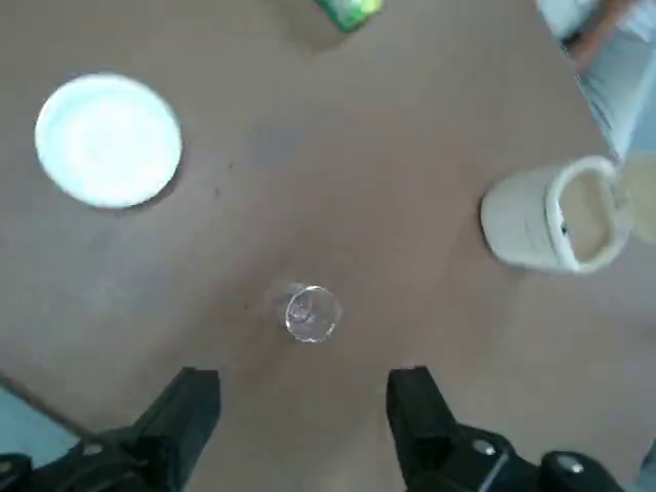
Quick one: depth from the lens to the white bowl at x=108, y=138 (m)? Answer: 0.399 metres
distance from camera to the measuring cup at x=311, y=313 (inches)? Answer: 19.5 inches
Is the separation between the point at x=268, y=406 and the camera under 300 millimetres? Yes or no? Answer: no
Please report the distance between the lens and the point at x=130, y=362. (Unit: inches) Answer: 16.5 inches
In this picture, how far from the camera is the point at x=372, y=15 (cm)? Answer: 51.4 centimetres
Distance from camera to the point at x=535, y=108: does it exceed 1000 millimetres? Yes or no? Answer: no
